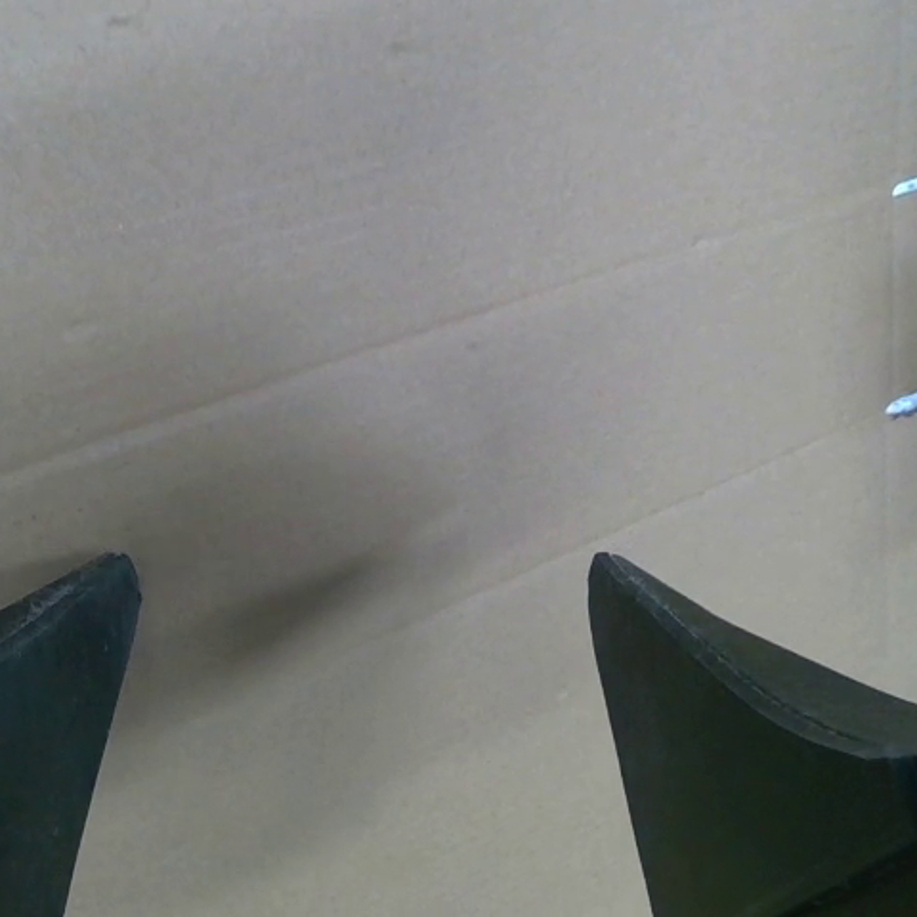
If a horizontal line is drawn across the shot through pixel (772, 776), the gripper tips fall above it.
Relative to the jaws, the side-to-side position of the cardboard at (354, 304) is 0.1 centimeters to the left.
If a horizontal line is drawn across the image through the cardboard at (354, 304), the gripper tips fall below it.
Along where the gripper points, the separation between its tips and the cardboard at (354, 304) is 4.4 centimeters.
